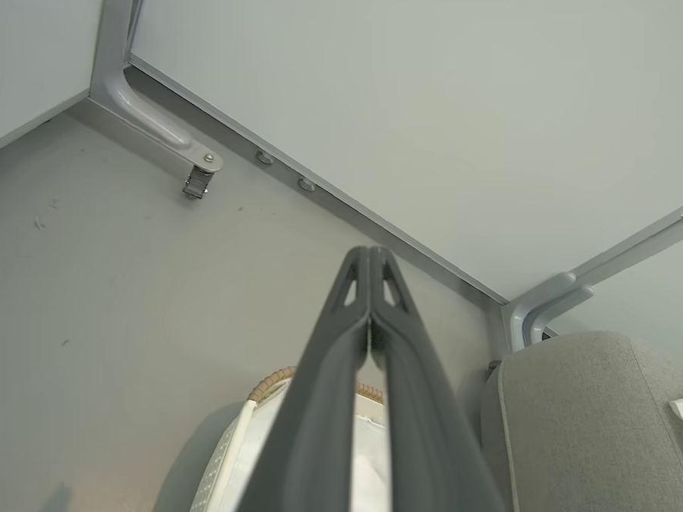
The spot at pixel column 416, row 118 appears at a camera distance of 26 in.
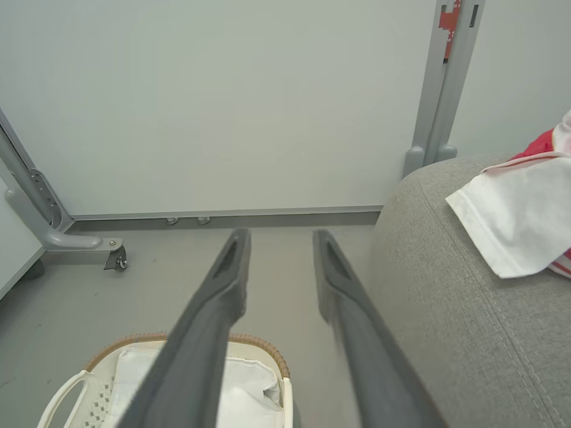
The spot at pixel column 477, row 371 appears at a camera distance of 9 in.
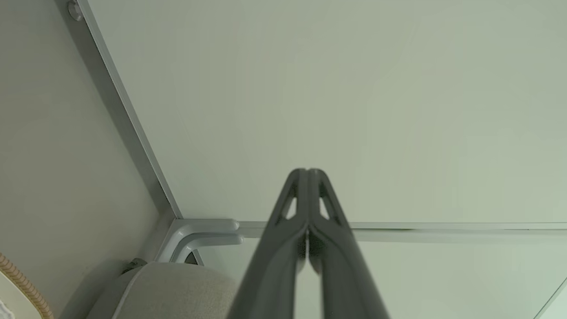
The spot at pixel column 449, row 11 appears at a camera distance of 21 in.
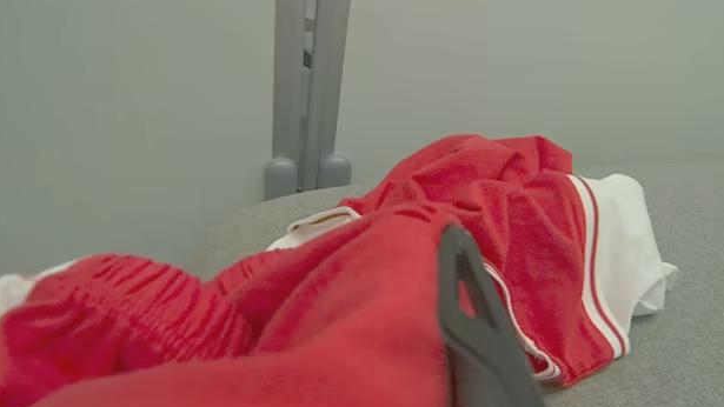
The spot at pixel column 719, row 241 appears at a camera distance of 16 in.
